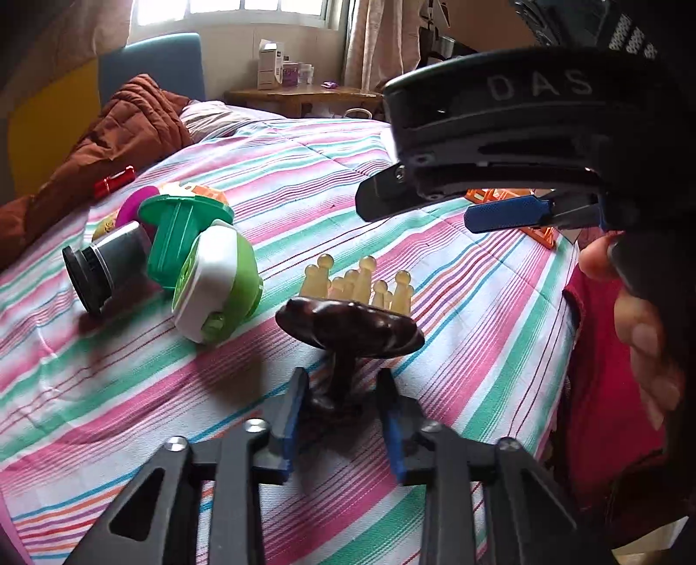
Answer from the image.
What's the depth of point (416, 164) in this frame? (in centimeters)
5.2 cm
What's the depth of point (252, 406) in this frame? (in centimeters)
11.5 cm
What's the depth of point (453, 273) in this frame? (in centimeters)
19.1 cm
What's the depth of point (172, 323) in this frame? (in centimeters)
14.0 cm
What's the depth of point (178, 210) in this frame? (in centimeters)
14.4 cm
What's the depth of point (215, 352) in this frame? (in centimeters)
13.2 cm
